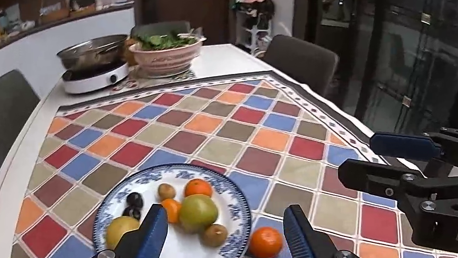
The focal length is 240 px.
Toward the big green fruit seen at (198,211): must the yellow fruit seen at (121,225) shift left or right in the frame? right
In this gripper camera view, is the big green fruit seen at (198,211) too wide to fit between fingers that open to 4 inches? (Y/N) N
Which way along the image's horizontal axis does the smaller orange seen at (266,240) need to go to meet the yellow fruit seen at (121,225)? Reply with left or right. left
